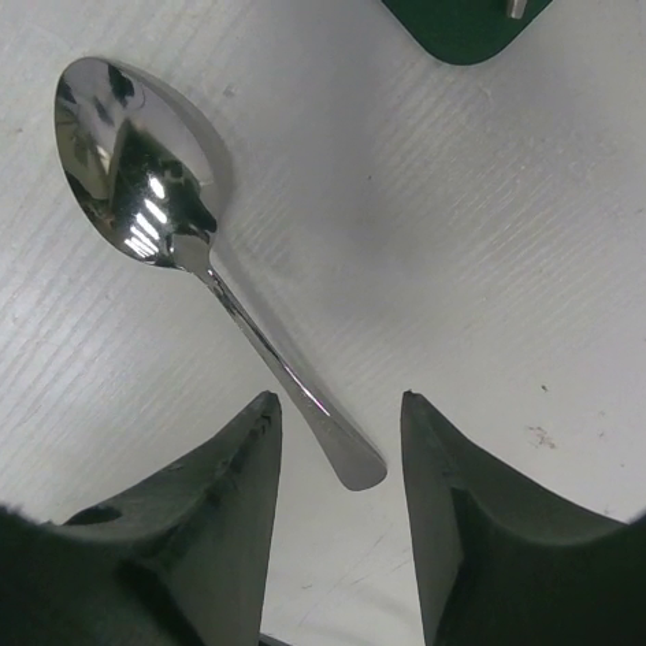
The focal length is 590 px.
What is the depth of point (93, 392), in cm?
20.1
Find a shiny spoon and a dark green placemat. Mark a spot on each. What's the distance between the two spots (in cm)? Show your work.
Shiny spoon: pixel (145, 160), depth ≈ 15.4 cm
Dark green placemat: pixel (463, 30), depth ≈ 14.5 cm
Difference in the image plane ≈ 8.6 cm
Depth difference = 15.4 − 14.5 = 0.9 cm
Straight-line distance = √(difference in the image plane² + depth difference²) = √(8.6² + 0.9²) = 8.6 cm
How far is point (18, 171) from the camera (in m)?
0.16
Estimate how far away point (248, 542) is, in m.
0.09
